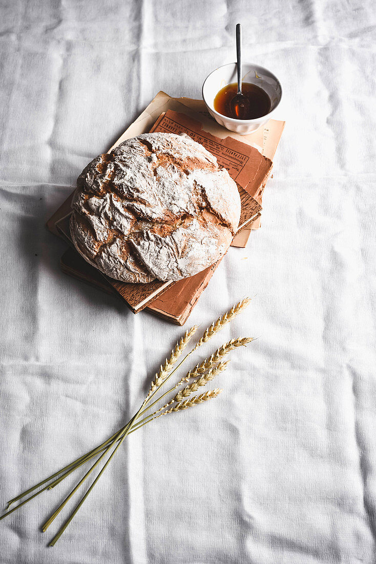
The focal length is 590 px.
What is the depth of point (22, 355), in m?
0.779
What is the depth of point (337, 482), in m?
0.734
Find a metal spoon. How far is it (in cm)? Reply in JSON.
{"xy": [239, 98], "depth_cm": 83.8}
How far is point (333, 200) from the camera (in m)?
0.846
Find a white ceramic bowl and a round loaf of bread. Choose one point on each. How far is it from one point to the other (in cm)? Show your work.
White ceramic bowl: at (247, 77), depth ≈ 84.4 cm
Round loaf of bread: at (155, 209), depth ≈ 68.6 cm
Gap across the image ≈ 24.3 cm
Depth gap = 84.4 − 68.6 = 15.8 cm
Straight-line distance = √(gap across the image² + depth gap²) = √(24.3² + 15.8²) = 29.0 cm
